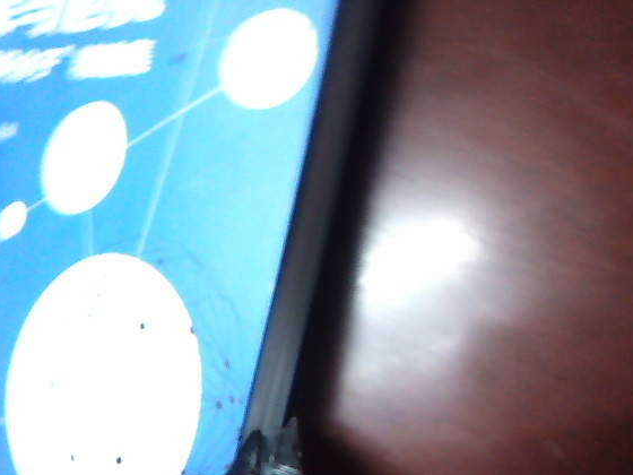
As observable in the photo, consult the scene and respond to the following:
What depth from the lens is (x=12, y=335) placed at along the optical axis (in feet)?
0.42

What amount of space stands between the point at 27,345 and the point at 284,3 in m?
0.10

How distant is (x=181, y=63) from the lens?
0.12 metres

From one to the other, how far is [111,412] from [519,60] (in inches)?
4.53

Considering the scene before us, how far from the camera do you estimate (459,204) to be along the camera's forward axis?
0.361ft

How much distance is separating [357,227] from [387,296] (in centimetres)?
1.7

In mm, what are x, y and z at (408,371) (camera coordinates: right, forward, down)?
(19, 109, 28)

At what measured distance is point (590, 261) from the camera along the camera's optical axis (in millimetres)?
97

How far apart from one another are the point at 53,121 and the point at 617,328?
0.14m

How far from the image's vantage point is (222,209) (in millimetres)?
111

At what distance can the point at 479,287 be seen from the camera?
105 millimetres

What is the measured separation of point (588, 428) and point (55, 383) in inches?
4.40

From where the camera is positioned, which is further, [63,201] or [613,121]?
[63,201]

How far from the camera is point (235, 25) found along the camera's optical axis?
0.12 meters

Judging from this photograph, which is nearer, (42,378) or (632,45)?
(632,45)

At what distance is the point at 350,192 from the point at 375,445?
0.06 metres

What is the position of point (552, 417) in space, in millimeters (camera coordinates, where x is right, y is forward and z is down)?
(43, 95, 33)

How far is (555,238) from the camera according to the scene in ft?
0.33

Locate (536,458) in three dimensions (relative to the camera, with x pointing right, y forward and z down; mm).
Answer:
(41, 95, 41)

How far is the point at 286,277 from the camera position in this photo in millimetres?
98

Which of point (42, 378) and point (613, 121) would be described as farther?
point (42, 378)
